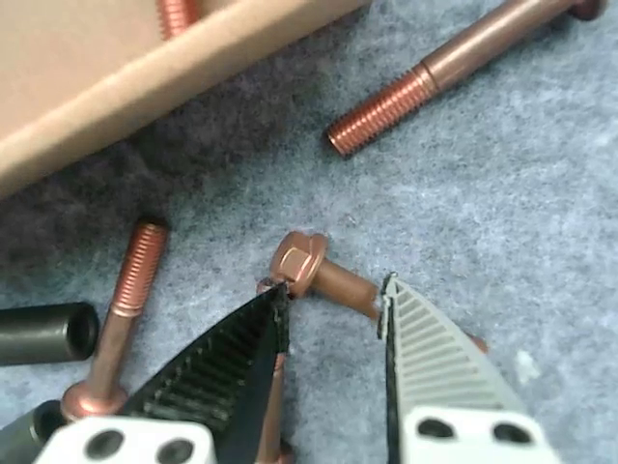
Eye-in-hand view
farther from viewpoint the surface at column 354, row 351 vs the surface at column 400, row 123: the surface at column 354, row 351
depth at the surface at column 188, row 337: 13.6 cm
the surface at column 509, row 222 z-depth: 12.0 cm
the surface at column 538, row 109 depth (from camera): 10.9 cm
line length the surface at column 223, row 201 to the surface at column 538, row 109: 8.4 cm
